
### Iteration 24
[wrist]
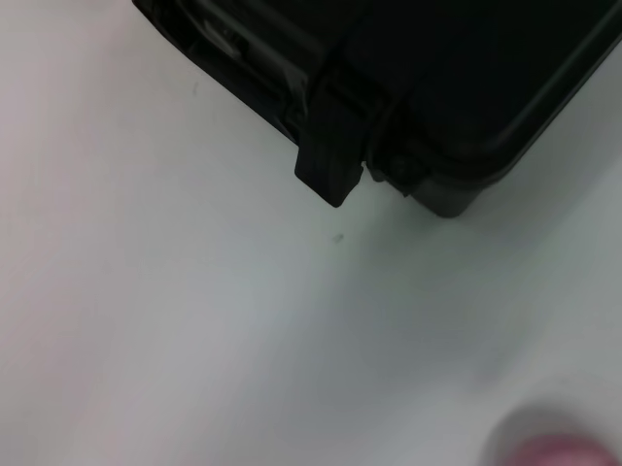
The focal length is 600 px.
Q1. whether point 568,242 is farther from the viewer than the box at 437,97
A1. Yep

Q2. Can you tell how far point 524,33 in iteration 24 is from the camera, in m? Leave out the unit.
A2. 0.195


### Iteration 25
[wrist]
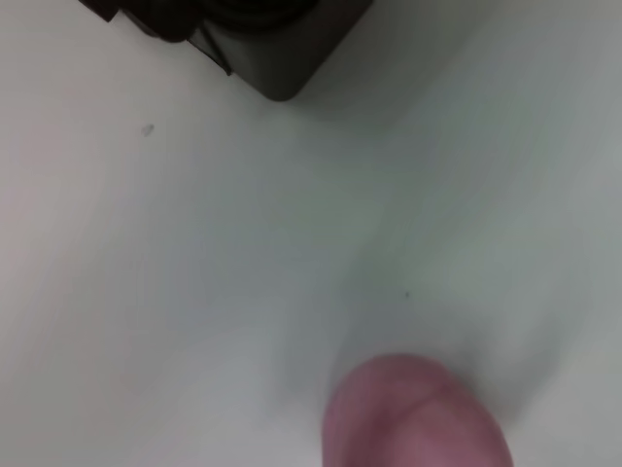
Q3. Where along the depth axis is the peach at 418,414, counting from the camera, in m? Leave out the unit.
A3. 0.227

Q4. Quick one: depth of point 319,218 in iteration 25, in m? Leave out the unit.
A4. 0.243

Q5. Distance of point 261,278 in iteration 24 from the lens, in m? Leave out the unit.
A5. 0.307

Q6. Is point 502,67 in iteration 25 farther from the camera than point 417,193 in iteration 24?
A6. Nope

